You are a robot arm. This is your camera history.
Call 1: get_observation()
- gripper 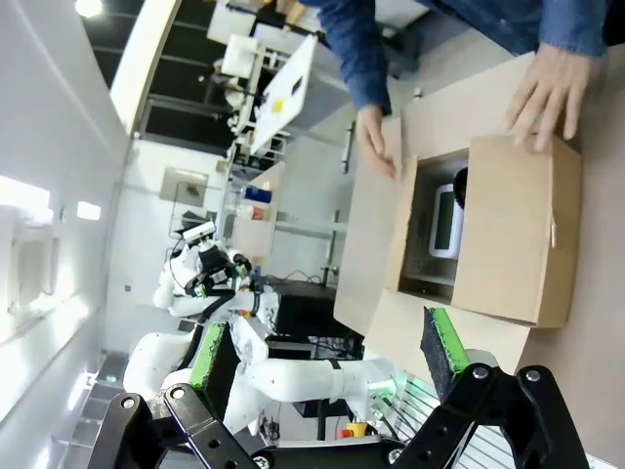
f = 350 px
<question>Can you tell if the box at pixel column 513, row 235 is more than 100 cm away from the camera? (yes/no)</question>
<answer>No</answer>
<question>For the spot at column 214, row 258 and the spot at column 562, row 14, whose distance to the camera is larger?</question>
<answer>The spot at column 214, row 258</answer>
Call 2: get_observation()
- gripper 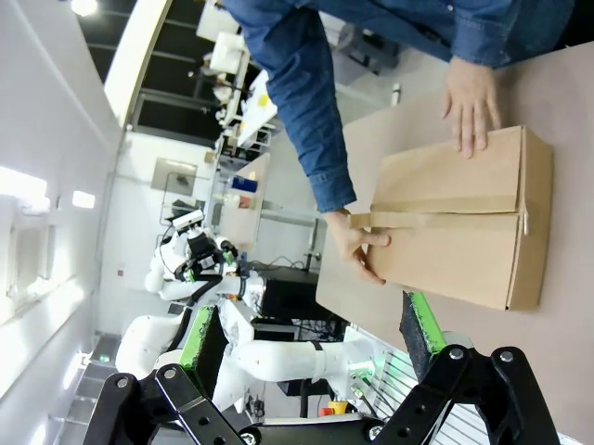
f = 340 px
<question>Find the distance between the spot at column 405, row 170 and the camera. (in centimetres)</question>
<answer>61.7 cm</answer>
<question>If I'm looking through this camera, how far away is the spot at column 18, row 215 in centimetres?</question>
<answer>191.6 cm</answer>
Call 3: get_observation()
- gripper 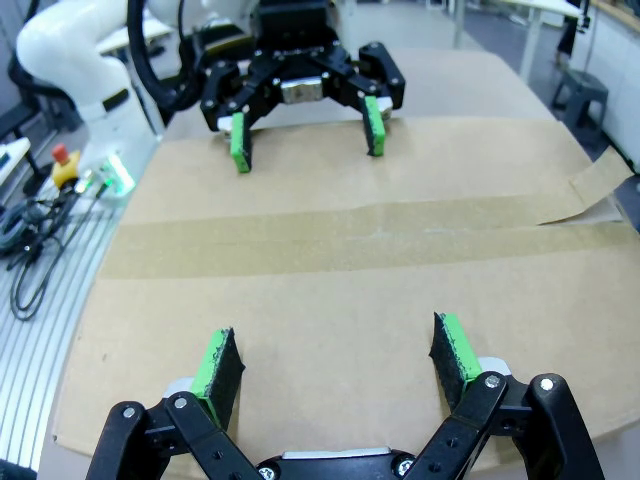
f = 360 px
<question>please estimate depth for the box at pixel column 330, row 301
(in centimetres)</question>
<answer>17.5 cm</answer>
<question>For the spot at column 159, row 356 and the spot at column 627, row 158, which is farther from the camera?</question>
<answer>The spot at column 627, row 158</answer>
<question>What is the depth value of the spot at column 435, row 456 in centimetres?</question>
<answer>6.8 cm</answer>
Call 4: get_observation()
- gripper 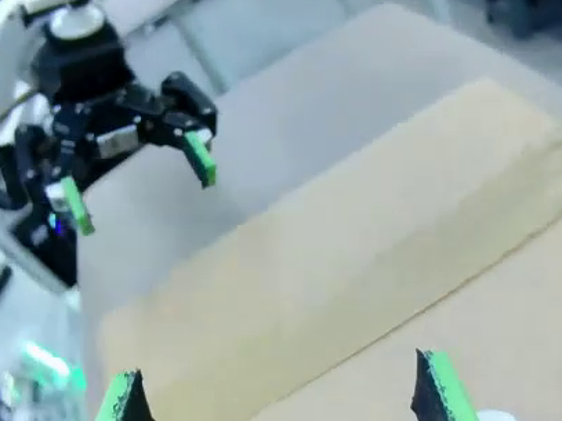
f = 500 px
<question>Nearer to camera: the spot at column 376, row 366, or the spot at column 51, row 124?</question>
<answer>The spot at column 376, row 366</answer>
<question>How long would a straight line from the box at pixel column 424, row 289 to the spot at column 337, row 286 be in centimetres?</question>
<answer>5.3 cm</answer>
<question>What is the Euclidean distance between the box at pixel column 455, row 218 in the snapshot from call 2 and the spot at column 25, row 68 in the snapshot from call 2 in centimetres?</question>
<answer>254.2 cm</answer>
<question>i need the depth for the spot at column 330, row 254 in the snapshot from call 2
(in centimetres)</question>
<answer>105.2 cm</answer>
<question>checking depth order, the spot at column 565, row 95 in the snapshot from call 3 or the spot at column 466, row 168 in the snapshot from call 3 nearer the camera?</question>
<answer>The spot at column 466, row 168 in the snapshot from call 3</answer>
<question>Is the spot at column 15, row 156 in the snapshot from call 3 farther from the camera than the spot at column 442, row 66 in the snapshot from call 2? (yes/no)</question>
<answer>No</answer>
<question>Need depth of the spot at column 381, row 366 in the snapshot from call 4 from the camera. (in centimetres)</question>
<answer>24.3 cm</answer>
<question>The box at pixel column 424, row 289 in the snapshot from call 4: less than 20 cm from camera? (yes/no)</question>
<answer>No</answer>
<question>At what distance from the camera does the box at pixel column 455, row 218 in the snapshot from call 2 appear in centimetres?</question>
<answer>48.7 cm</answer>
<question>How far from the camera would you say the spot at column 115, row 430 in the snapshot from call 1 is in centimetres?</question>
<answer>8.9 cm</answer>
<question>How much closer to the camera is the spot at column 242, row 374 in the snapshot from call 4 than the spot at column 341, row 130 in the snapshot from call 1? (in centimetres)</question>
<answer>289.4 cm</answer>
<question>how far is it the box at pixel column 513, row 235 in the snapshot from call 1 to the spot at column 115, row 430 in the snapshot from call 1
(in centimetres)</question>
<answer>47.8 cm</answer>
